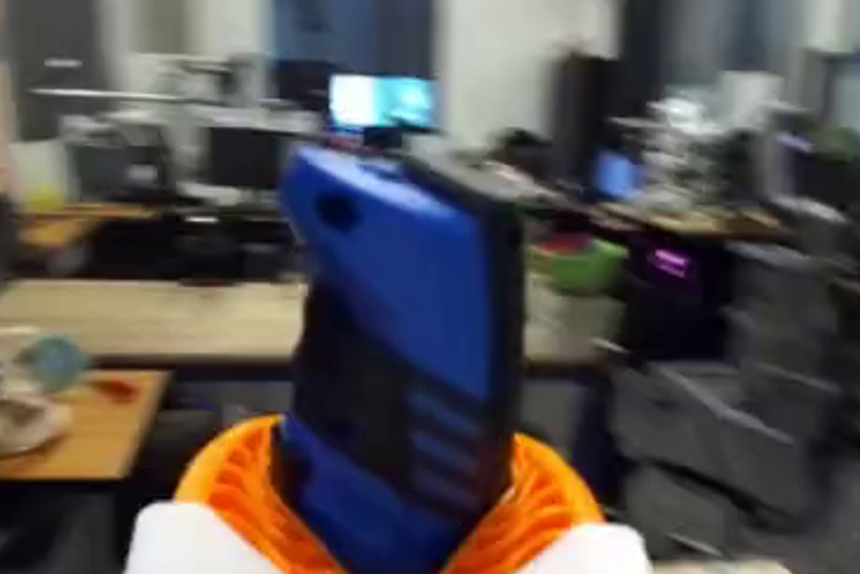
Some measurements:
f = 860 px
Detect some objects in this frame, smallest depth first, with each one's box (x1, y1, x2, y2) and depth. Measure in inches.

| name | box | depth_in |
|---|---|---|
| green bowl | [529, 240, 627, 296] | 73.1 |
| black computer monitor | [204, 125, 294, 191] | 150.8 |
| black computer monitor | [543, 52, 618, 186] | 175.9 |
| black computer monitor | [273, 59, 336, 113] | 184.4 |

